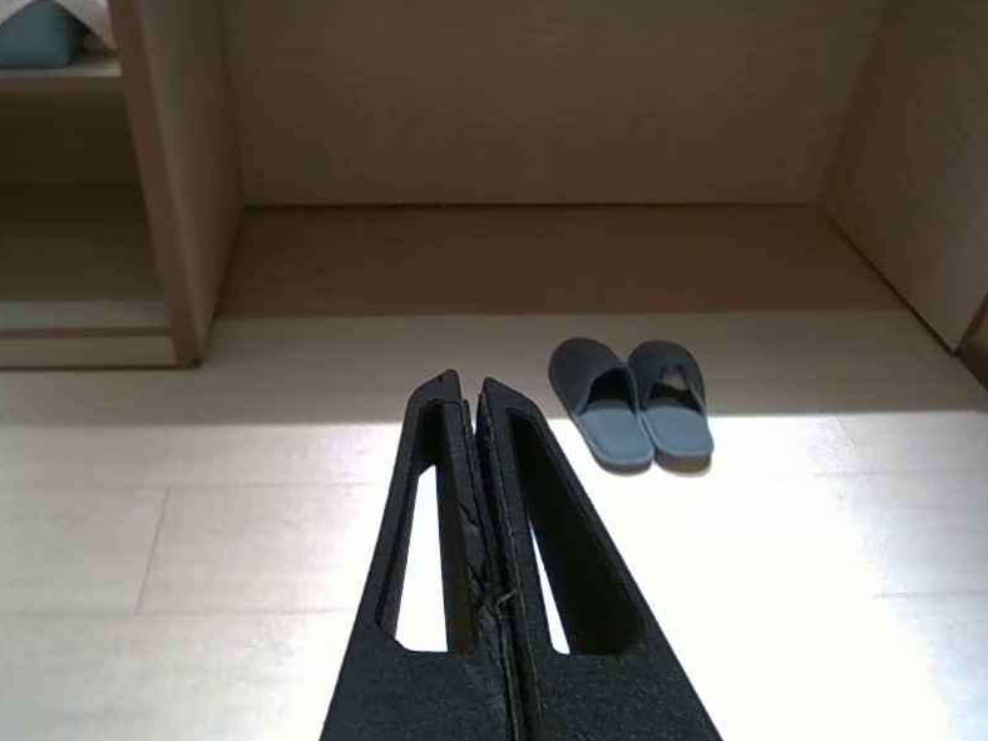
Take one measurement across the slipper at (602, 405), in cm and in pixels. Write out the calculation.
Real size ≈ 9.8 cm
Endpoints: (574, 422), (634, 388)
Size in the image = √((634 - 574)² + (422 - 388)²) = 69 px
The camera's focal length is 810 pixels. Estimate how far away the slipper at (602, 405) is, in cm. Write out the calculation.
Distance = focal length × real size / size in the image = 810 × 9.8 / 69 = 115.0 cm
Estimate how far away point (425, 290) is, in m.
1.393
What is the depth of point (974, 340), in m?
1.224
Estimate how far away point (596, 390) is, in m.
1.155
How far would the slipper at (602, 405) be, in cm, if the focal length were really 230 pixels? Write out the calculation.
Distance = focal length × real size / size in the image = 230 × 9.8 / 69 = 32.7 cm
